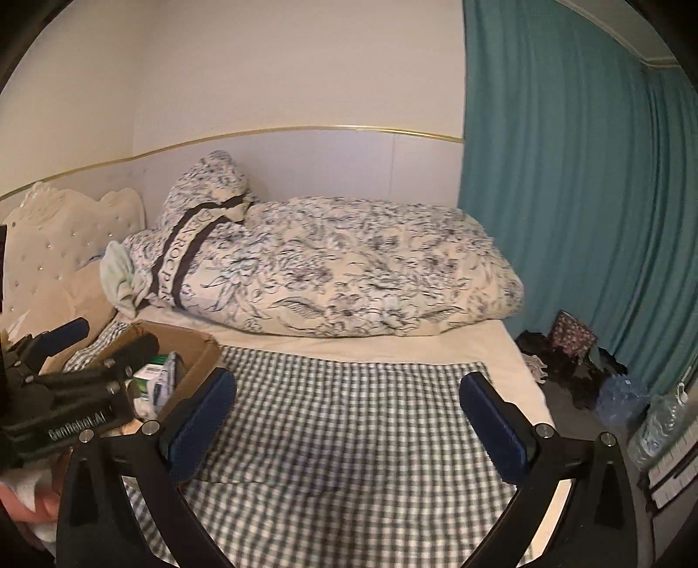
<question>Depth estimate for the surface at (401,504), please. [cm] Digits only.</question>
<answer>30.1</answer>
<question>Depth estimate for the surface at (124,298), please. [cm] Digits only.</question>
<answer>66.5</answer>
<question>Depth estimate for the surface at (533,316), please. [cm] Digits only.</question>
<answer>148.0</answer>
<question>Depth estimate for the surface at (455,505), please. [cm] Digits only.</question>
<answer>28.8</answer>
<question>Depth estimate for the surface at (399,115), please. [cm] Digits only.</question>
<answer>104.5</answer>
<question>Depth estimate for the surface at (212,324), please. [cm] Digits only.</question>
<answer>70.5</answer>
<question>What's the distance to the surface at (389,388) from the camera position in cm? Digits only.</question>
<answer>51.5</answer>
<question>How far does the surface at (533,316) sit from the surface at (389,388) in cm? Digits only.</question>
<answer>149.3</answer>
